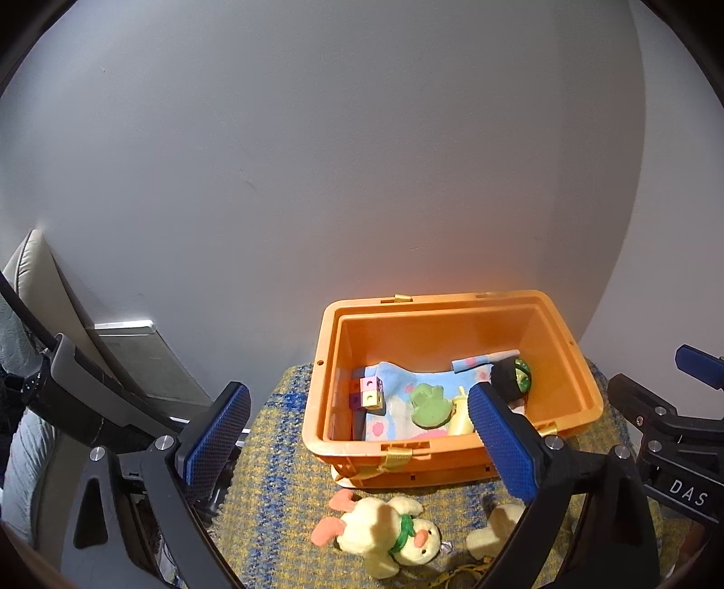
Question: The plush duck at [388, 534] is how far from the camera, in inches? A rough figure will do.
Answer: 8 inches

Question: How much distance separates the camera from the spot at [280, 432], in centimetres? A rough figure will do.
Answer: 36 centimetres

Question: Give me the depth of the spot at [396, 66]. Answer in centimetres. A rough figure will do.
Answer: 20 centimetres

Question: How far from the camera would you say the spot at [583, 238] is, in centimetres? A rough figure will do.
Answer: 29 centimetres

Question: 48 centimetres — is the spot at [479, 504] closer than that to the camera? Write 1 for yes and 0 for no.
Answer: 1

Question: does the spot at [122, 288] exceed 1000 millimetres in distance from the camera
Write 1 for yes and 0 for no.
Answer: 0

